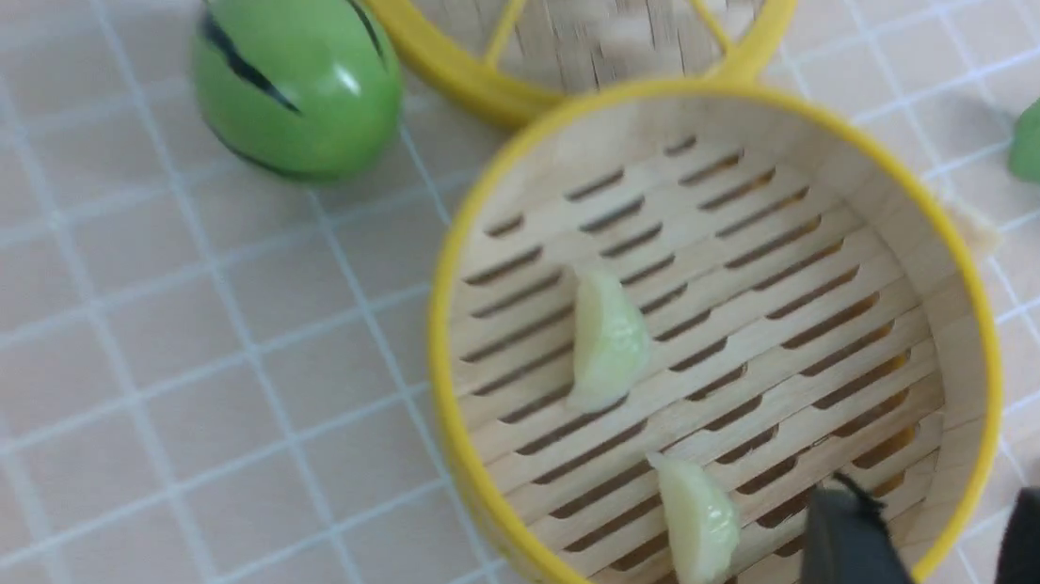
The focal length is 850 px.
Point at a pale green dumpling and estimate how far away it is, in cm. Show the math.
Pixel: (613, 339)
Opposite edges: (606, 406), (616, 278)
Apparent size = sqrt((616 - 606)^2 + (406 - 278)^2) = 128 px
Actual size ≈ 5.0 cm
Depth = focal length * actual size / apparent size = 850 * 5.0 / 128 = 33.2 cm
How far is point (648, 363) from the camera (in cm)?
34.0
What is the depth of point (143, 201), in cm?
34.4
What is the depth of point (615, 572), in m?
0.319
